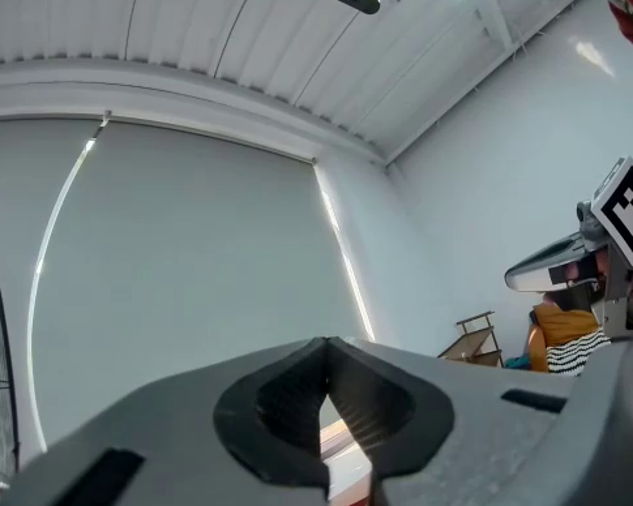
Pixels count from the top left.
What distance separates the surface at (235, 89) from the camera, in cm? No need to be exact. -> 119 centimeters, roughly.
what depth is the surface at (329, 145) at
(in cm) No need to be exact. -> Estimated at 176 centimeters.
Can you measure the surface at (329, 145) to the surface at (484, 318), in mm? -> My estimate is 2179 millimeters.
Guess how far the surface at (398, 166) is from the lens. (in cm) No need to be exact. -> Roughly 219 centimeters.
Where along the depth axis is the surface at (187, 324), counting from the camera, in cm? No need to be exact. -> 74 centimeters.
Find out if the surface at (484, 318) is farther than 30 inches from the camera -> yes
